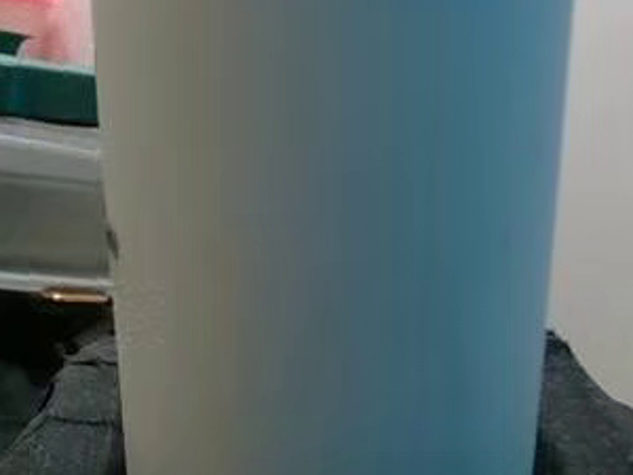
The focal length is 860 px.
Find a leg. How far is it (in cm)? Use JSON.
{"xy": [328, 226], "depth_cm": 5.3}
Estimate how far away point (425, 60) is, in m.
0.05
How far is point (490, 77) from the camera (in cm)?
5.4
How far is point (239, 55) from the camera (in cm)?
5.4
